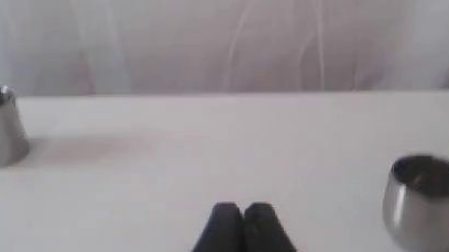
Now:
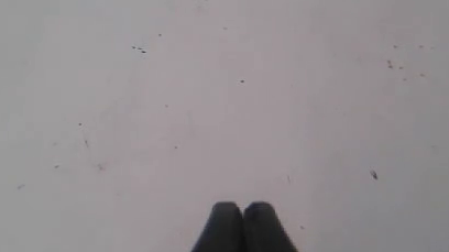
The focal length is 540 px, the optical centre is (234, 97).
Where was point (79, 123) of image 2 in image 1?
out of view
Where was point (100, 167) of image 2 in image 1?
out of view
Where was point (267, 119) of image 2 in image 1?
out of view
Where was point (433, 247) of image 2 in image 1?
out of view
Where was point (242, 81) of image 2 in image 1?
out of view
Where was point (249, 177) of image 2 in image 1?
out of view
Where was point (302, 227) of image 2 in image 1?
out of view
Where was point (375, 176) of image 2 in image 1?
out of view
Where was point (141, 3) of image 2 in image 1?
out of view
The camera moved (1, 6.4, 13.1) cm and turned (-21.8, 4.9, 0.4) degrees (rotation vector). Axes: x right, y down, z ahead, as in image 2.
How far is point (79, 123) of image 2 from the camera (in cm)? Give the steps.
Match in image 1: out of view, so can't triangulate
Depth ~ 28.7 cm
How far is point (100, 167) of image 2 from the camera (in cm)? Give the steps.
Match in image 1: out of view, so can't triangulate
Depth ~ 26.9 cm
